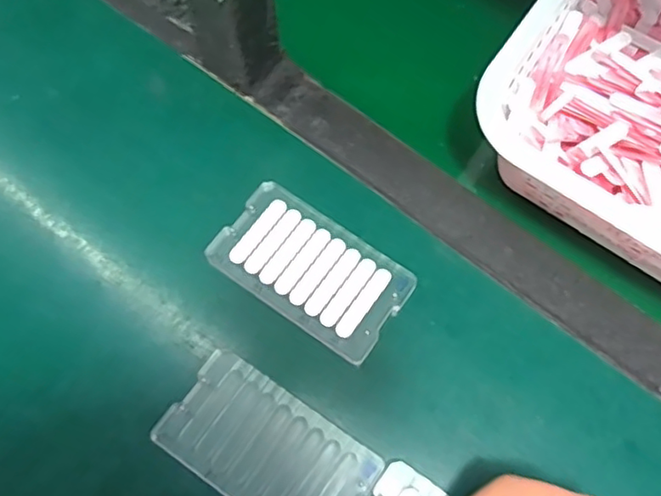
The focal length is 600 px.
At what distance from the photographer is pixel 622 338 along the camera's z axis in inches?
14.71

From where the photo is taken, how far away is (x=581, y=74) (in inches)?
15.89

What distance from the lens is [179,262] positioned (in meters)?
0.397

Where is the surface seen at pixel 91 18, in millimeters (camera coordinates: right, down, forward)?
(-179, -172, 482)

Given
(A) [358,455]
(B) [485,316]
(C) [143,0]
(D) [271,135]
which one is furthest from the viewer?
(C) [143,0]

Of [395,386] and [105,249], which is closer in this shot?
[395,386]

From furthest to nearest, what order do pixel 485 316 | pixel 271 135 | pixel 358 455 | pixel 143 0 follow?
pixel 143 0 → pixel 271 135 → pixel 485 316 → pixel 358 455

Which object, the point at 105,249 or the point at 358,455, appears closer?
the point at 358,455

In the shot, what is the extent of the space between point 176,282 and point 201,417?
9.0cm

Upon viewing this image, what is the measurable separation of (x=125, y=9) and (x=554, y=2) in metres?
0.315

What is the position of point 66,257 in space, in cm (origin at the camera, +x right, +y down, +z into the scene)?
(-17.1, 0.8, 40.6)

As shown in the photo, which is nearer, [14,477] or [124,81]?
[14,477]

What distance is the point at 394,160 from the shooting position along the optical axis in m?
0.427

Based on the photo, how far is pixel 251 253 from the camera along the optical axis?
391 millimetres

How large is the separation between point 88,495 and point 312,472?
132mm

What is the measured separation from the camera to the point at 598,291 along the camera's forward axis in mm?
389

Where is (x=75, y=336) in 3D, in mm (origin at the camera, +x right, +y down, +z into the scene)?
(-159, 57, 386)

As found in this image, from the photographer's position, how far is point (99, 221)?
0.415 m

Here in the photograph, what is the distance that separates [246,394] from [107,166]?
189 millimetres

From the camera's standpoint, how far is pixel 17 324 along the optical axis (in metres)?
0.393

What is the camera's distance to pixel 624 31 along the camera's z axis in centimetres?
40.9

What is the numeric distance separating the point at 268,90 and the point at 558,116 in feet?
0.669

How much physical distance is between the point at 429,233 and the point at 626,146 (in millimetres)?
134
